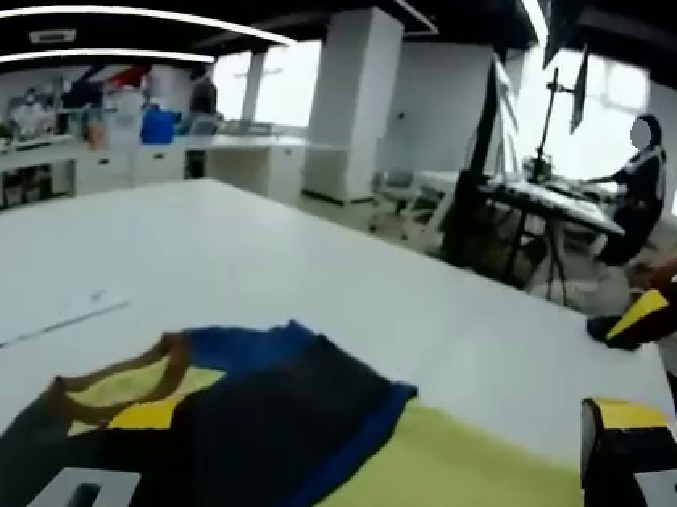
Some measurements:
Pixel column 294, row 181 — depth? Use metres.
3.078 m
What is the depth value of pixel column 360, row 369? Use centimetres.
27.6 cm
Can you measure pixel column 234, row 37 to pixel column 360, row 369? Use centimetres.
611.2 cm
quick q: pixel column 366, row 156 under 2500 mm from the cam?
no
